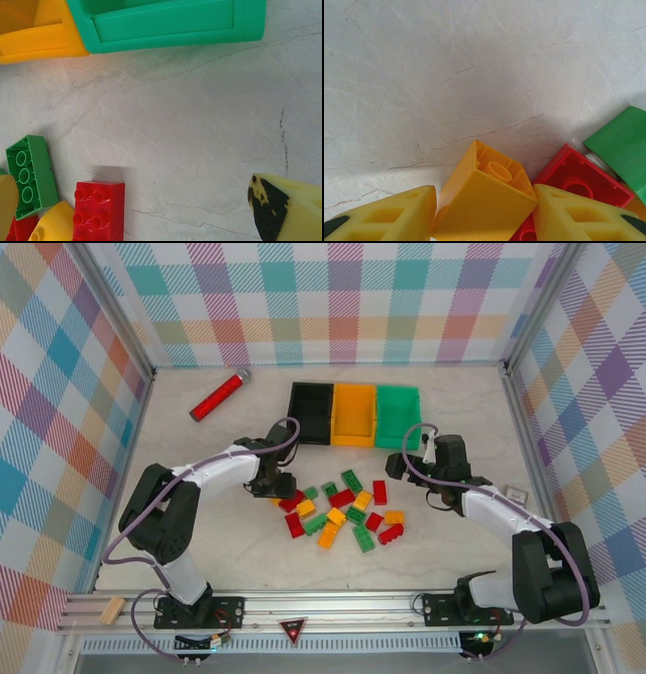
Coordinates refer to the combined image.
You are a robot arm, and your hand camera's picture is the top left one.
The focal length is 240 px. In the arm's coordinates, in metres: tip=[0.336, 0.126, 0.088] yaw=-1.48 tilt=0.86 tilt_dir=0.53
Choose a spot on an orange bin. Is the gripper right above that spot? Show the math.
Orange bin: at (12, 9)
Going straight down, the gripper lands at: (183, 180)
Gap right in the picture ≈ -0.159 m
Gap up in the picture ≈ 0.171 m
Picture right, in the arm's axes = (cos(yaw), sin(yaw)) = (cos(-1.48), sin(-1.48)) = (0.091, -0.996)
Picture up, in the arm's axes = (-sin(yaw), cos(yaw)) = (0.996, 0.091)
Move = gap right * picture right + gap up * picture up = -0.159 * (0.091, -0.996) + 0.171 * (0.996, 0.091) = (0.156, 0.174) m
Target = tip + move = (0.336, 0.126) + (0.156, 0.174) = (0.492, 0.300) m
Distance to move = sqrt(0.156^2 + 0.174^2) = 0.234 m
Lined up (within 0.02 m)? 0.234 >= 0.02, so no
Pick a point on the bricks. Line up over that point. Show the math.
Bricks: at (32, 176)
Going straight down, the gripper lands at: (183, 180)
Gap right in the picture ≈ -0.124 m
Gap up in the picture ≈ 0.002 m
Picture right, in the arm's axes = (cos(yaw), sin(yaw)) = (cos(-1.48), sin(-1.48)) = (0.091, -0.996)
Picture up, in the arm's axes = (-sin(yaw), cos(yaw)) = (0.996, 0.091)
Move = gap right * picture right + gap up * picture up = -0.124 * (0.091, -0.996) + 0.002 * (0.996, 0.091) = (-0.009, 0.124) m
Target = tip + move = (0.336, 0.126) + (-0.009, 0.124) = (0.327, 0.250) m
Distance to move = sqrt((-0.009)^2 + 0.124^2) = 0.124 m
Lined up before moving (within 0.02 m)? 0.124 >= 0.02, so no
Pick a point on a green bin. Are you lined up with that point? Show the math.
Green bin: at (179, 21)
Going straight down, the gripper lands at: (183, 180)
Gap right in the picture ≈ 0.016 m
Gap up in the picture ≈ 0.093 m
Picture right, in the arm's axes = (cos(yaw), sin(yaw)) = (cos(-1.48), sin(-1.48)) = (0.091, -0.996)
Picture up, in the arm's axes = (-sin(yaw), cos(yaw)) = (0.996, 0.091)
Move = gap right * picture right + gap up * picture up = 0.016 * (0.091, -0.996) + 0.093 * (0.996, 0.091) = (0.094, -0.007) m
Target = tip + move = (0.336, 0.126) + (0.094, -0.007) = (0.430, 0.119) m
Distance to move = sqrt(0.094^2 + (-0.007)^2) = 0.094 m
Lined up (within 0.02 m)? 0.094 >= 0.02, so no
